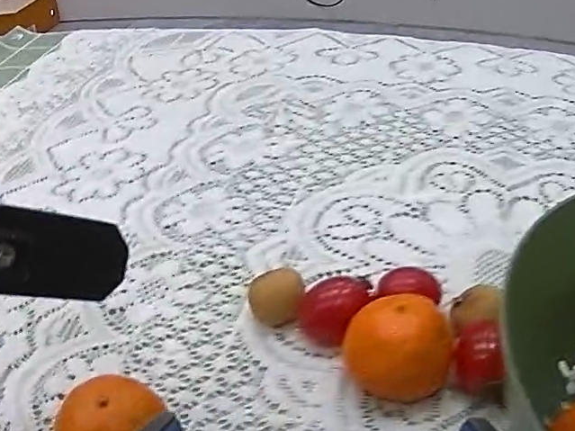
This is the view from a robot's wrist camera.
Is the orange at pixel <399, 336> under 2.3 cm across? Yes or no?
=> No
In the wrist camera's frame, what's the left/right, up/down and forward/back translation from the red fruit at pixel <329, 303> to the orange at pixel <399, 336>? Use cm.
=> Right: 2.8 cm; down: 1.2 cm; back: 3.2 cm
